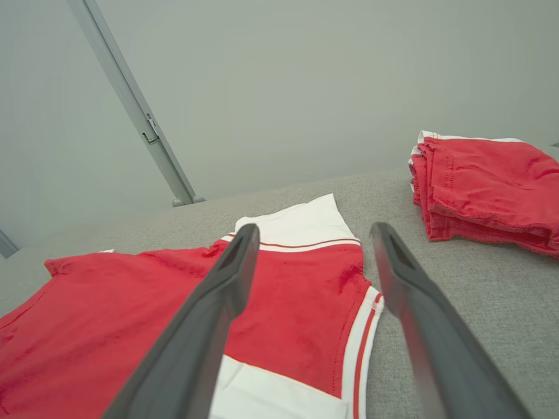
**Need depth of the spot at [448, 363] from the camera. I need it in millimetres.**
57 mm

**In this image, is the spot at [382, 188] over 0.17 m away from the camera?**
Yes

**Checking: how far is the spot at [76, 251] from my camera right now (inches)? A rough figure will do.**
19 in

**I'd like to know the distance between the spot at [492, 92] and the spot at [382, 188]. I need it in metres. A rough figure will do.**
0.40 m

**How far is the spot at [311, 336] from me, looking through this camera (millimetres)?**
208 mm

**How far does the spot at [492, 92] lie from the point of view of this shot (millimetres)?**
527 mm

